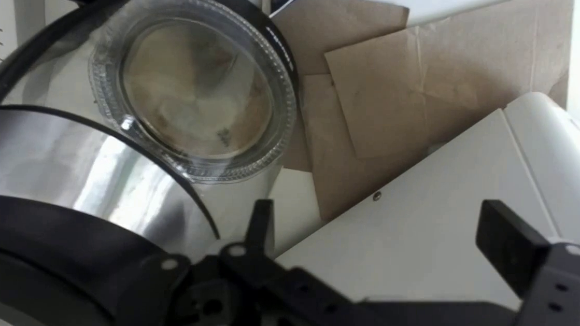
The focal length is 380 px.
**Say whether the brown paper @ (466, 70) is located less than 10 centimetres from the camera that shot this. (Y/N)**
N.

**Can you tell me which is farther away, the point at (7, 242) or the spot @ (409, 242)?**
The spot @ (409, 242).

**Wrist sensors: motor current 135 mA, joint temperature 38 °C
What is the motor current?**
The motor current is 135 mA.

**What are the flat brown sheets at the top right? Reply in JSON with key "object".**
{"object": "pieces of brown paper or cardboard"}

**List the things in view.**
Clear round container, shiny metal band, brown sheets, white casing, black gripper

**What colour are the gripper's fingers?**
The gripper's fingers are black.

